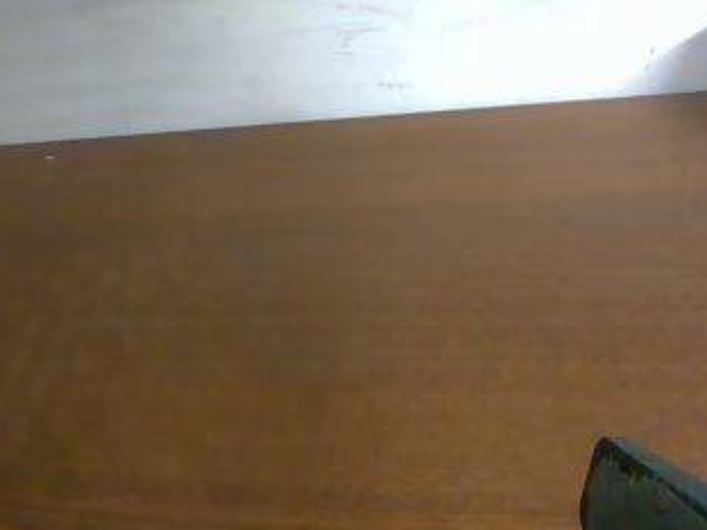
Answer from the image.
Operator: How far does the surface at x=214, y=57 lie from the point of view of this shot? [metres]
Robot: About 0.605 metres from the camera.
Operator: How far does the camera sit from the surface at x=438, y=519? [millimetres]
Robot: Maybe 296 millimetres.
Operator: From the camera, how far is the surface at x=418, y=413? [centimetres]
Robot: 34.2 centimetres, roughly.
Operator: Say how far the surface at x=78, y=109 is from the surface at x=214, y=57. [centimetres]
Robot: It's about 14.3 centimetres.
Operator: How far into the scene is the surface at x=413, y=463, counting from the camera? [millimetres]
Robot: About 319 millimetres.
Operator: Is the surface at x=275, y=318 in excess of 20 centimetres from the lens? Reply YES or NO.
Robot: YES.
